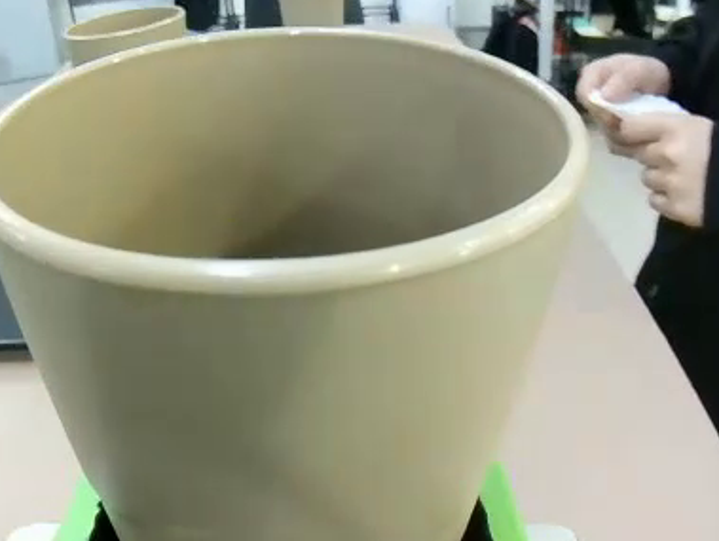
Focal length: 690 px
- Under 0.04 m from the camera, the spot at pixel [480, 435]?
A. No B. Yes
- A. No
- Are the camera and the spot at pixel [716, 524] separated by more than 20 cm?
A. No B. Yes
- B. Yes
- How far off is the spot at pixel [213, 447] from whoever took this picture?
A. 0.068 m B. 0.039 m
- A. 0.068 m
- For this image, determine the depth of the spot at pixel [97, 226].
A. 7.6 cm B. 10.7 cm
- B. 10.7 cm
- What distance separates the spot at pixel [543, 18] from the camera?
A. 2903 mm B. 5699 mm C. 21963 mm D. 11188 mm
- A. 2903 mm
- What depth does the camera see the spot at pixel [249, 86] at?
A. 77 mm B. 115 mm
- B. 115 mm
